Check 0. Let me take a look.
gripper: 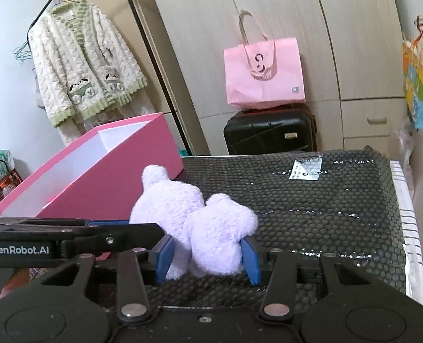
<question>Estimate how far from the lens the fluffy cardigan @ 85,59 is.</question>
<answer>98 centimetres</answer>
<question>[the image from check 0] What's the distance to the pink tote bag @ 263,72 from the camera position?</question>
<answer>87 centimetres</answer>
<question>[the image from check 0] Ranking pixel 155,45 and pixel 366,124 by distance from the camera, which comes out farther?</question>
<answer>Pixel 155,45</answer>
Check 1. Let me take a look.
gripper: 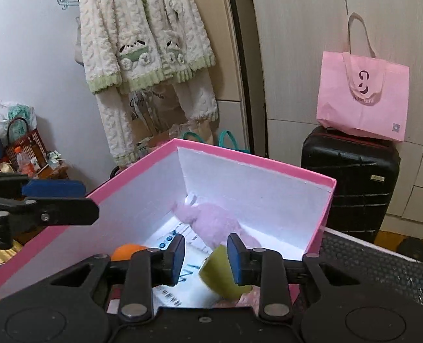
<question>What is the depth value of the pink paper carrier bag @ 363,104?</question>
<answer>64 centimetres</answer>
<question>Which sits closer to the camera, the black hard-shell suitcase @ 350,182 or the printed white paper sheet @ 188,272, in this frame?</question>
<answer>The printed white paper sheet</answer>
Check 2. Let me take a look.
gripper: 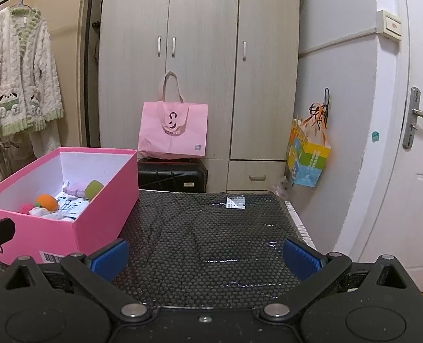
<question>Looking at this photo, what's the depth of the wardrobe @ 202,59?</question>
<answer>112 centimetres</answer>
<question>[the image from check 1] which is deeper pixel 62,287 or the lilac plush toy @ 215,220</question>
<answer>The lilac plush toy @ 215,220</answer>
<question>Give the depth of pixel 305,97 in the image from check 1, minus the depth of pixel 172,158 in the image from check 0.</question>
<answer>46 centimetres</answer>
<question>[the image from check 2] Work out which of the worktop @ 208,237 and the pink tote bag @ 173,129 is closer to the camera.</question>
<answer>The worktop</answer>
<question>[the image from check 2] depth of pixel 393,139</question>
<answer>65 centimetres</answer>
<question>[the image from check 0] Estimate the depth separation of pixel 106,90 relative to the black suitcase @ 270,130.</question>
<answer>19 centimetres</answer>
